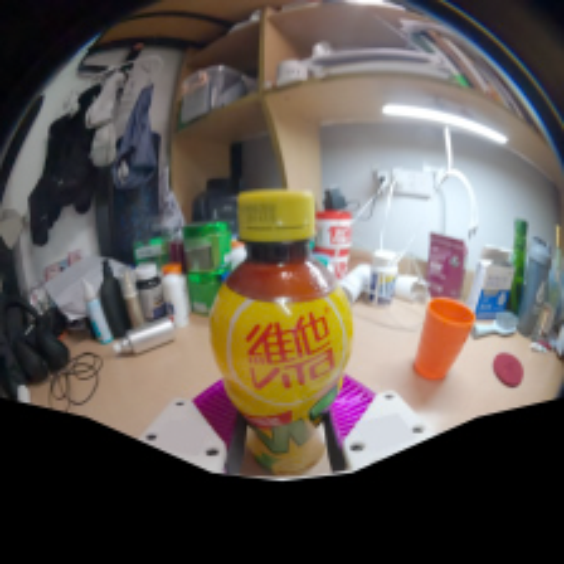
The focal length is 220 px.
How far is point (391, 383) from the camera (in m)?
0.232
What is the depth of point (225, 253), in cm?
39.9
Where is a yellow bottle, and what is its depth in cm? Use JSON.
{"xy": [280, 328], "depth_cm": 6.0}
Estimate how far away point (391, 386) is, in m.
0.228
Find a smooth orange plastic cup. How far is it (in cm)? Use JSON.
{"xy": [444, 336], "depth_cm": 19.7}
